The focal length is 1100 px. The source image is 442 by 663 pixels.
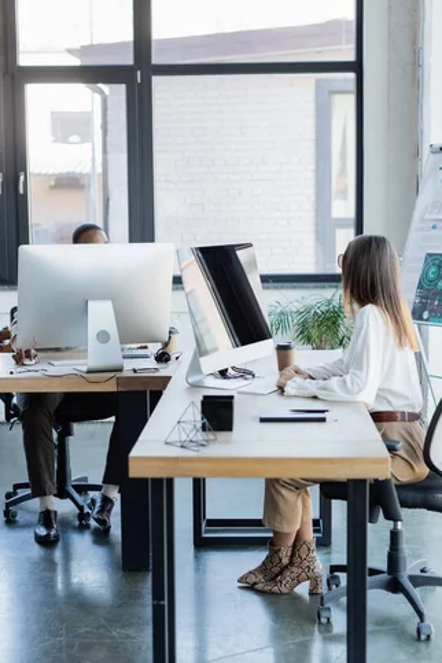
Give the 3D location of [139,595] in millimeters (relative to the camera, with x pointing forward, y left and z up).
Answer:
(3682, 274, -883)

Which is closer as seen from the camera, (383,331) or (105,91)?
(383,331)

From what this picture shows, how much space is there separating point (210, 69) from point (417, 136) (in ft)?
4.24

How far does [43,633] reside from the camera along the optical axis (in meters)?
3.36

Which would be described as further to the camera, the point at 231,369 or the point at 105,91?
the point at 105,91

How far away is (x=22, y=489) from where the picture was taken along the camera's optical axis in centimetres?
493

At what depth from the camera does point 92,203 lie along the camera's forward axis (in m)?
6.66

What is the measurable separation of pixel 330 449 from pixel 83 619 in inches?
48.2

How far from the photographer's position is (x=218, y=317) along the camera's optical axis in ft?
11.8

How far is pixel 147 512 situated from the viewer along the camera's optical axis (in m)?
3.95

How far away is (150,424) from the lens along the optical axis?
3.00 m

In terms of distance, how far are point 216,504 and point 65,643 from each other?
61.2 inches

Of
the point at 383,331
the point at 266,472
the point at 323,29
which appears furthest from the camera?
the point at 323,29

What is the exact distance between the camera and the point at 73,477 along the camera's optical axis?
5.32 metres

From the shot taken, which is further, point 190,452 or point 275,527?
point 275,527

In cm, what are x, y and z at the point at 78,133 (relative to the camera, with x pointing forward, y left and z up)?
(663, 86, 119)

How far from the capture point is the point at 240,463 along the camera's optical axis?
264 cm

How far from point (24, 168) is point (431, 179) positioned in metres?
2.49

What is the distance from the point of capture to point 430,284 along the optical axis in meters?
5.38

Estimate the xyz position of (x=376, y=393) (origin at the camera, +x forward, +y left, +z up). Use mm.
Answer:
(3394, -483, -191)

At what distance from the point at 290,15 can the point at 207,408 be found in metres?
4.23

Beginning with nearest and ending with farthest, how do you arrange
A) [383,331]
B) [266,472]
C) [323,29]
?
[266,472], [383,331], [323,29]

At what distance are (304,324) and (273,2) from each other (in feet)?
6.39
